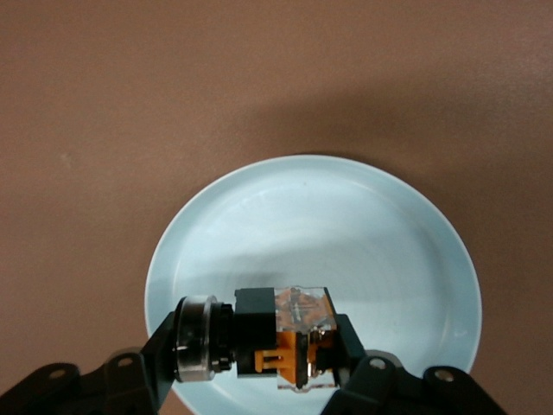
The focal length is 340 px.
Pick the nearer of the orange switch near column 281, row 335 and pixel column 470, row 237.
the orange switch near column 281, row 335
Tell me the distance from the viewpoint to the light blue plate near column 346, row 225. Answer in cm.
18.6 cm
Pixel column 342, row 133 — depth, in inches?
7.2 in
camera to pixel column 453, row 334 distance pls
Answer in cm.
18.7 cm
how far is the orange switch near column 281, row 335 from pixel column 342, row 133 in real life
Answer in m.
0.110 m
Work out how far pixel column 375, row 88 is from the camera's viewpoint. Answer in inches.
6.9 in
